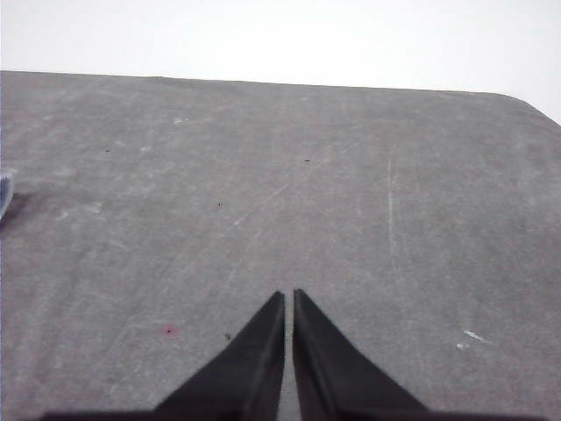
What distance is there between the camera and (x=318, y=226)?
34.7cm

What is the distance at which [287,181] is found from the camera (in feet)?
1.34

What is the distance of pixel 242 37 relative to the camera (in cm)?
65.3

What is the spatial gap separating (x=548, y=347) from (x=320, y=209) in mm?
200

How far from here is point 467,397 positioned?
0.722 ft

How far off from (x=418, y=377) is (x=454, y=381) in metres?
0.02

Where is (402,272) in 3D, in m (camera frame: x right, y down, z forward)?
(0.087, 0.048, 0.302)

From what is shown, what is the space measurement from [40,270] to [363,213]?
263mm

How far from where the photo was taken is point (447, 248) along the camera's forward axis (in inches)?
12.91

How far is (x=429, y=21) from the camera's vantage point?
0.64 m

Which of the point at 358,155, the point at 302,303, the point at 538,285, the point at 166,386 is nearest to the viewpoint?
the point at 302,303

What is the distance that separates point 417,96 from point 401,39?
3.77 inches

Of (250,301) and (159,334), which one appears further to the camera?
(250,301)

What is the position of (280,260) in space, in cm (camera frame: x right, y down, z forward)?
(-0.6, 3.9, 30.8)

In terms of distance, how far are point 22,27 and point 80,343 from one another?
63.6 cm

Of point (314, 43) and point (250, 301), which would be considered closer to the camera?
point (250, 301)

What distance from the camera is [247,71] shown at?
682 millimetres

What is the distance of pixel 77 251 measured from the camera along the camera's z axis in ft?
1.00

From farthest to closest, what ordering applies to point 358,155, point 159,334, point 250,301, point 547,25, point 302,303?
point 547,25
point 358,155
point 250,301
point 159,334
point 302,303

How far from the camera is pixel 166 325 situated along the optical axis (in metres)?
0.25

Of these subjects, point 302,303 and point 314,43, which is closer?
point 302,303

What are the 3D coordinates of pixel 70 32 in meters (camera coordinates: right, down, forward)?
(-0.355, -0.289, 0.649)

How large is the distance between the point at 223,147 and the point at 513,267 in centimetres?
32.1
